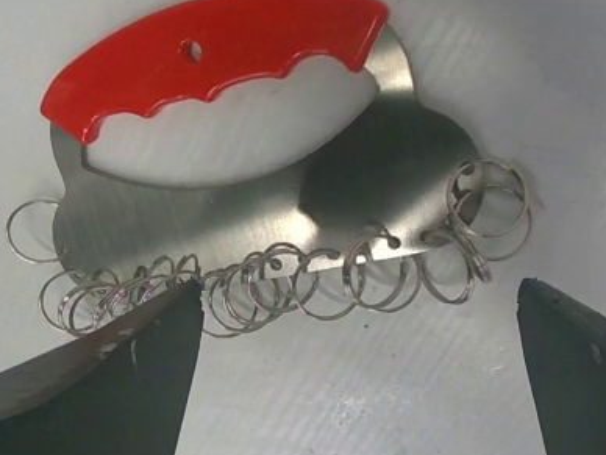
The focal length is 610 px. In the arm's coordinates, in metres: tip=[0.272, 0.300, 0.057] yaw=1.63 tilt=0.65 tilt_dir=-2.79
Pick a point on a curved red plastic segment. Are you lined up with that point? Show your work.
Curved red plastic segment: pixel (197, 47)
Spot straight below the gripper: (389, 245)
Gap right in the picture: about -0.060 m
Gap up in the picture: about 0.060 m
Picture right, in the arm's axes = (cos(yaw), sin(yaw)) = (cos(1.63), sin(1.63)) = (-0.059, 0.998)
Picture up, in the arm's axes = (-sin(yaw), cos(yaw)) = (-0.998, -0.059)
Move = gap right * picture right + gap up * picture up = -0.060 * (-0.059, 0.998) + 0.060 * (-0.998, -0.059) = (-0.056, -0.063) m
Target = tip + move = (0.272, 0.300) + (-0.056, -0.063) = (0.216, 0.237) m
Distance to move = sqrt((-0.056)^2 + (-0.063)^2) = 0.084 m
Lined up (within 0.02 m)? 0.084 >= 0.02, so no
